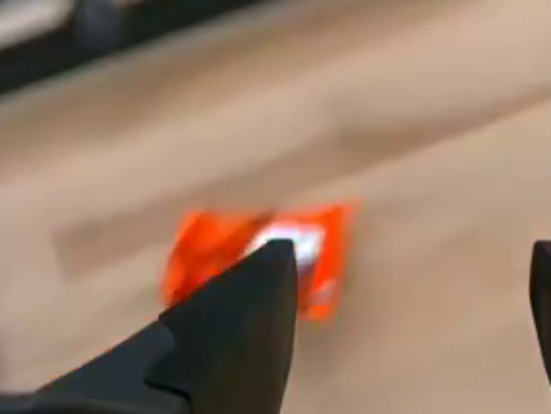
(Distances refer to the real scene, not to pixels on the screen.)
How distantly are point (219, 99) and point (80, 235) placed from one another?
90 millimetres

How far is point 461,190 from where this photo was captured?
0.941 ft

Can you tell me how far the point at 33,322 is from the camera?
0.305m

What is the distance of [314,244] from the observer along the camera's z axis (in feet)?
0.915

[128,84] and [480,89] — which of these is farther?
[128,84]

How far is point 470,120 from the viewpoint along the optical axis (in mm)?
290

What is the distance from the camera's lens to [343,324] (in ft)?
0.939

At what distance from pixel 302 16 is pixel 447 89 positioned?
0.081 meters

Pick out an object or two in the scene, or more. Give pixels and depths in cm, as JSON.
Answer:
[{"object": "orange candy packet", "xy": [205, 250], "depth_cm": 28.2}]

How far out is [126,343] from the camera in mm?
73

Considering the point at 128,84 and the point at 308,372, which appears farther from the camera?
the point at 128,84

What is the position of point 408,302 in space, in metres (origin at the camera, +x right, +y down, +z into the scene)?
(0.061, 0.043, 0.284)

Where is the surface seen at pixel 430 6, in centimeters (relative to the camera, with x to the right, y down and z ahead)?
(7.7, -10.0, 29.9)

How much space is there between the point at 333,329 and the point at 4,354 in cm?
14.8

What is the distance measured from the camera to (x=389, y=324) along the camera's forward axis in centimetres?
28.3

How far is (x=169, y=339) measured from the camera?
0.072 m

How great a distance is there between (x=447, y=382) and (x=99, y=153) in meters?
0.193
